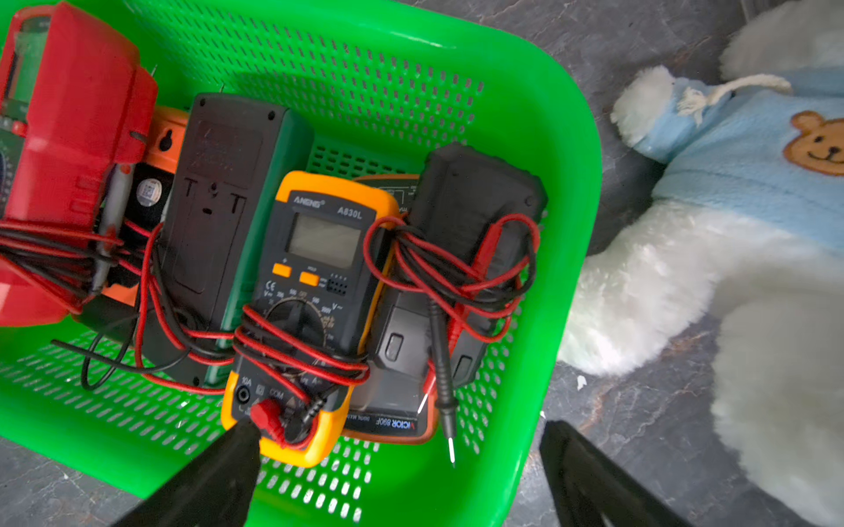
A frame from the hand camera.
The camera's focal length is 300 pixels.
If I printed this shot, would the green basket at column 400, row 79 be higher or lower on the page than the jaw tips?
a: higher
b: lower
a
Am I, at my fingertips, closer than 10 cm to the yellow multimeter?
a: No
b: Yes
b
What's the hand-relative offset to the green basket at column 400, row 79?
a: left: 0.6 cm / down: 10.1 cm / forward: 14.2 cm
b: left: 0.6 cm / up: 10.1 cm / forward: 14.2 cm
b
